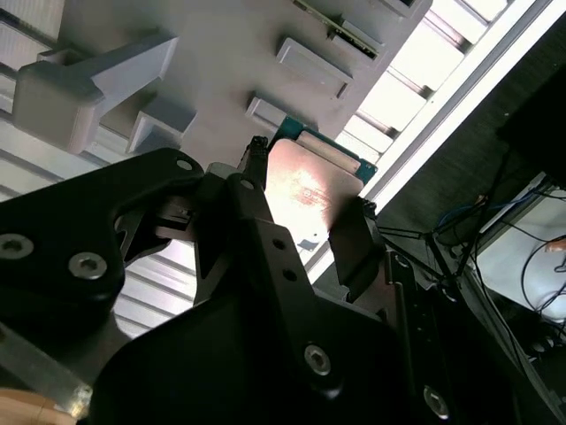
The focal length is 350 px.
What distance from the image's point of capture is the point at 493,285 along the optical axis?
1.345 metres

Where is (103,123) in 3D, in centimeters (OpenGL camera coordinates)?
(-15.0, 7.4, -29.4)

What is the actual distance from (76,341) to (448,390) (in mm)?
72

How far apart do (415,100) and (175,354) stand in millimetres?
274

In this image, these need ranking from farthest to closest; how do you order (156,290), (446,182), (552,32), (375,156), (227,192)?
1. (446,182)
2. (552,32)
3. (156,290)
4. (375,156)
5. (227,192)

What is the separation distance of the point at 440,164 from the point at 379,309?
125.3 centimetres

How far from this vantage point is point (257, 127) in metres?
0.286

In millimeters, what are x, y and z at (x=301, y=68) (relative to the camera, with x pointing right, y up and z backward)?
(14, 102, -251)

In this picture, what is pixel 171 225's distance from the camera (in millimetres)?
106

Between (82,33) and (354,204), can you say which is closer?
(354,204)

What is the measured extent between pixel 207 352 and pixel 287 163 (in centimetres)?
9.0

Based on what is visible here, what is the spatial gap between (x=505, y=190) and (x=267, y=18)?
1.277 metres

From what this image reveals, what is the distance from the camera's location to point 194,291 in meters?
0.406

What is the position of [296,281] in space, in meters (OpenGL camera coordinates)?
(0.003, -0.016, -0.078)

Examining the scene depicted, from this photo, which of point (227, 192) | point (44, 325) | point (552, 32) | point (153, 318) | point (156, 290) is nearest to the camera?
point (44, 325)

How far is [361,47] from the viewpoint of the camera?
0.759 ft

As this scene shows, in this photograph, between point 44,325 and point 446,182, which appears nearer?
point 44,325

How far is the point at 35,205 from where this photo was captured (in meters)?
0.070

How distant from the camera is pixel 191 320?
0.068 m

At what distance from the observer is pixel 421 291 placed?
105mm

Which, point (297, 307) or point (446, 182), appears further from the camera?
point (446, 182)

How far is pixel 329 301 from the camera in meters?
0.087

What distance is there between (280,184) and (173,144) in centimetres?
18.3
